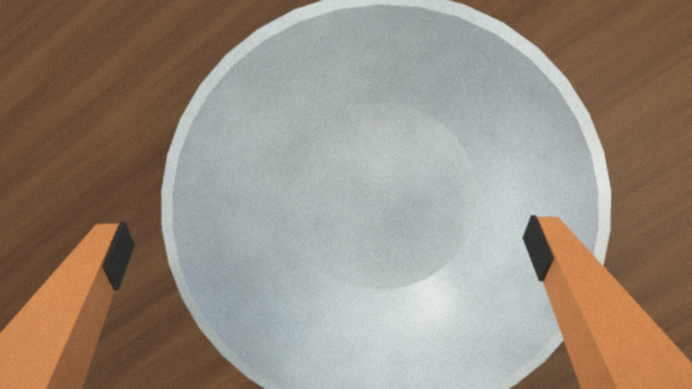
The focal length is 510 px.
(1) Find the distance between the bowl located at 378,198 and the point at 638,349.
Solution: 88 millimetres.
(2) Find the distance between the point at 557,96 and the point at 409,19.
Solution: 42 millimetres.
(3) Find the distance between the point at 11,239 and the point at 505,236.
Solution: 172 millimetres.
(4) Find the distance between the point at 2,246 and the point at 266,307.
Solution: 103 millimetres.
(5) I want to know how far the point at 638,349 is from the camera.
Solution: 96 millimetres.
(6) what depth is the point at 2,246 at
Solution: 184 millimetres.
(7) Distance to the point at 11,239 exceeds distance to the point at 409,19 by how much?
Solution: 54 millimetres.
